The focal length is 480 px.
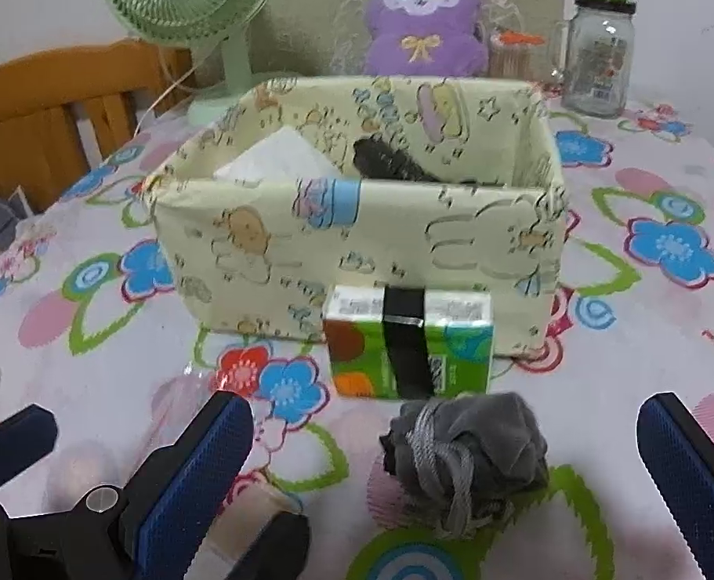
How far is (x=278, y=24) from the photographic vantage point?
0.62 meters

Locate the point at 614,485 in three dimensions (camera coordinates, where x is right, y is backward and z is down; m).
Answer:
(0.105, -0.172, 0.086)

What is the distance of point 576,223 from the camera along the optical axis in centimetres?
31.8

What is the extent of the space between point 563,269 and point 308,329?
0.16 metres

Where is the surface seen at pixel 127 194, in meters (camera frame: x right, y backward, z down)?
(-0.232, -0.436, -0.089)

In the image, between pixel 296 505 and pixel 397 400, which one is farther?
pixel 397 400

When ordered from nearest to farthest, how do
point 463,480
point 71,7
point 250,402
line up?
point 463,480 < point 250,402 < point 71,7

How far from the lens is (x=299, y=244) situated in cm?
20.8

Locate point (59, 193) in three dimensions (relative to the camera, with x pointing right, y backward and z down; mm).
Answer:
(-648, -878, -189)

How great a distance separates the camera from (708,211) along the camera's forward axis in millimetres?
315

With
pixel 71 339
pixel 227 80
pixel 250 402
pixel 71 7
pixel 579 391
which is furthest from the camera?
pixel 71 7

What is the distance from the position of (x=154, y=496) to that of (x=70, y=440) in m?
0.20

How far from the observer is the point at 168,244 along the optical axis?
225 millimetres

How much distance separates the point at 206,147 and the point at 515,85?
0.642ft

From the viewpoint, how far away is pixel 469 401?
0.531 feet

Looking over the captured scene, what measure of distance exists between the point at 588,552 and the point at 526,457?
0.06 meters

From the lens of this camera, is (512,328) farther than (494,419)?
Yes

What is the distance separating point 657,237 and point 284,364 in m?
0.27

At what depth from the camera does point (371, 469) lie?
0.20 meters

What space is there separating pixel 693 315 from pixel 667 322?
0.82 inches

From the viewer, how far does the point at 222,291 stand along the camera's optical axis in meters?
0.24

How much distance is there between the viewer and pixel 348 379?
0.729 feet

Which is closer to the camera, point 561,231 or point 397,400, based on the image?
point 561,231
